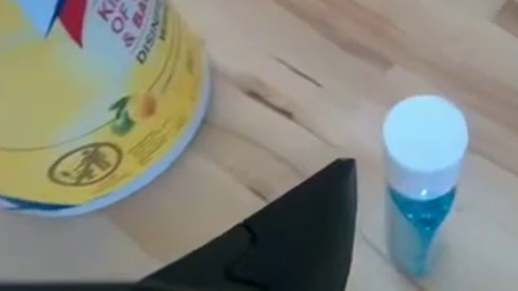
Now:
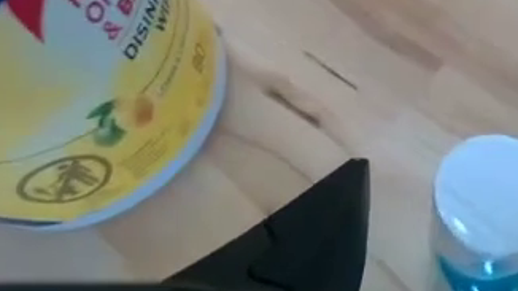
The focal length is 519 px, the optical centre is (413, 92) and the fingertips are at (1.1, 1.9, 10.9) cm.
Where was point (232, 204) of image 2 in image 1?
[223, 187]
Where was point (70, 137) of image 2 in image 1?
[94, 126]
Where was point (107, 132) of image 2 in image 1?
[121, 123]
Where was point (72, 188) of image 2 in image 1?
[90, 172]
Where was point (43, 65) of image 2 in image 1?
[80, 68]
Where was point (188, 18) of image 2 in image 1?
[181, 31]
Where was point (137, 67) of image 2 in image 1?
[145, 69]
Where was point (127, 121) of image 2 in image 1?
[137, 114]
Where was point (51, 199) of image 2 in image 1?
[73, 182]
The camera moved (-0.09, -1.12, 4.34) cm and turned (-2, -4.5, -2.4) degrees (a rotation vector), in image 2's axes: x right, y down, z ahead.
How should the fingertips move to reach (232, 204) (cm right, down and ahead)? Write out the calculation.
In image 1: (223, 187)
Lens distortion: small
Without the rotation = (223, 187) rotated by (2, 4.5, 2.4) degrees = (266, 159)
Shift in y = 159 - 204 = -45 px
Pixels from centre = 159 - 92 = 67 px
Depth = (focal length × move down - pixels from centre × move ahead) / shift = (519 × (-1.12) - 67 × 4.34) / (-45) = (-581.28 - 290.78) / (-45) = -872.06 / (-45) = 19.4 cm
Right of the camera = (x - centre x) × depth / focal length = (232 - 413) × 19.4 / 519 = -6.8 cm
Down from the camera = (y - centre y) × depth / focal length = (204 - 92) × 19.4 / 519 = 4.2 cm
From the fingertips = (right, down, depth) - fingertips = (-6.8, 4.2, 19.4) - (1.1, 1.9, 10.9) = (-7.9, 2.3, 8.5) cm
Would the fingertips close on that exact spot? no
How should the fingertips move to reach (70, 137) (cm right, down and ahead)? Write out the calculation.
In image 1: (94, 126)
Lens distortion: small
Without the rotation = (94, 126) rotated by (2, 4.5, 2.4) degrees = (147, 95)
Shift in x = 147 - 70 = 77 px
Pixels from centre = 147 - 413 = -266 px
Depth = (focal length × move right - pixels from centre × move ahead) / shift = (519 × (-0.09) - (-266) × 4.34) / 77 = (-46.71 - (-1154.44)) / 77 = 1107.73 / 77 = 14.4 cm
Right of the camera = (x - centre x) × depth / focal length = (70 - 413) × 14.4 / 519 = -9.5 cm
Down from the camera = (y - centre y) × depth / focal length = (137 - 92) × 14.4 / 519 = 1.2 cm
From the fingertips = (right, down, depth) - fingertips = (-9.5, 1.2, 14.4) - (1.1, 1.9, 10.9) = (-10.6, -0.7, 3.5) cm
Would the fingertips close on that exact spot? no
